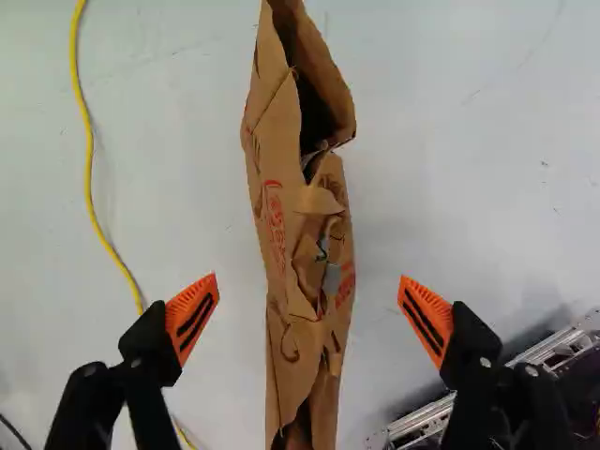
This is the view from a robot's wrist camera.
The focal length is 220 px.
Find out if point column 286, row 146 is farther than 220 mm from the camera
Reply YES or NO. NO.
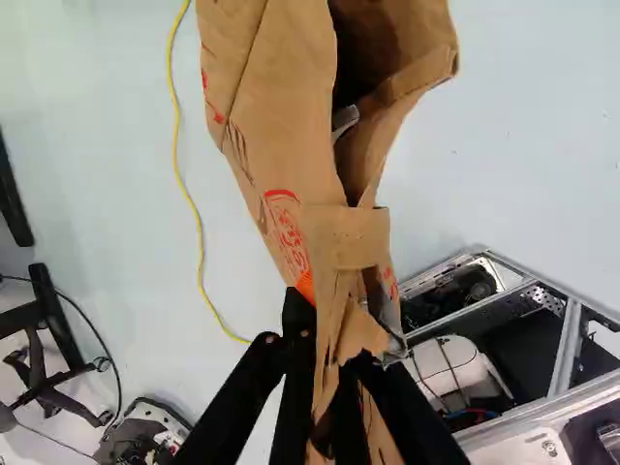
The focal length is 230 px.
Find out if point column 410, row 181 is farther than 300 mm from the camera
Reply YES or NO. YES.
